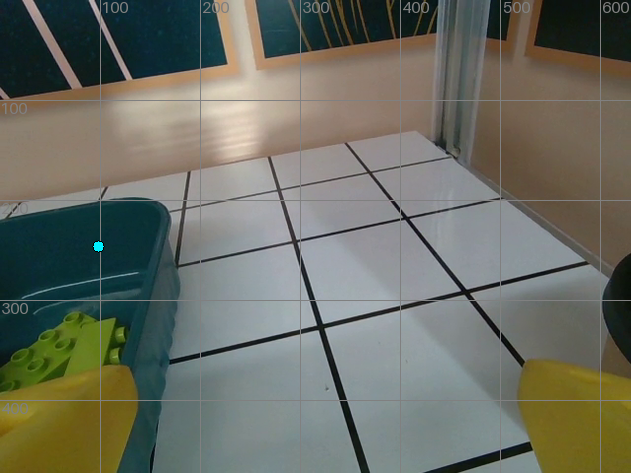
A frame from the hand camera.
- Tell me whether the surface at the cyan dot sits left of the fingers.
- yes
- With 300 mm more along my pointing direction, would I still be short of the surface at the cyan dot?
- no
